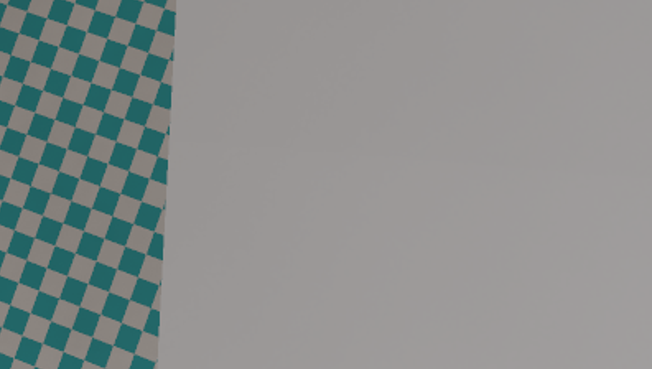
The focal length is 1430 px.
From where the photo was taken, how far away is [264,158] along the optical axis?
0.214 meters

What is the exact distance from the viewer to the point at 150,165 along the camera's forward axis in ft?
2.754

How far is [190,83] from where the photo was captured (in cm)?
21.8

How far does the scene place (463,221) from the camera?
0.673 ft

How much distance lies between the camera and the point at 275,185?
0.213 meters

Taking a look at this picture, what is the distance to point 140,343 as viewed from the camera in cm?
83.1

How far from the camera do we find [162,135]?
83.9cm
